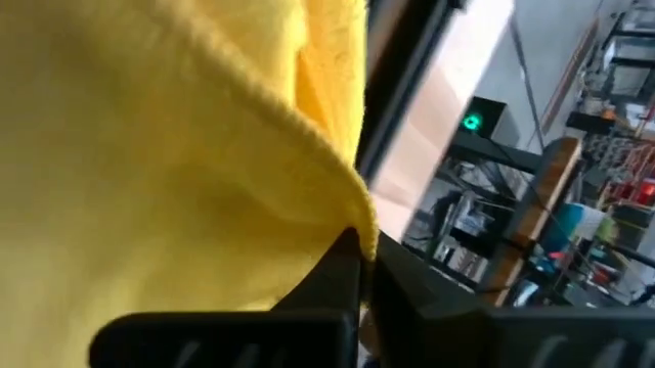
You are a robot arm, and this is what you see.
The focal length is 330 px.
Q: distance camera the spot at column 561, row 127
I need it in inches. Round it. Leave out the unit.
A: 137
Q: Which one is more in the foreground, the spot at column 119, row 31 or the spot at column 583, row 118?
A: spot at column 119, row 31
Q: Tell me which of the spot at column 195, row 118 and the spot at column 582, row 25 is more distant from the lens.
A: spot at column 582, row 25
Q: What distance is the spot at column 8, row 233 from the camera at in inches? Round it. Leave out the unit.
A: 4
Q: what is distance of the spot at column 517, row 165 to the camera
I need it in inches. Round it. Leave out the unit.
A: 42
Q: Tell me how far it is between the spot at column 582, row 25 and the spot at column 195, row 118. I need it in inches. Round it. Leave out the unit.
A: 167
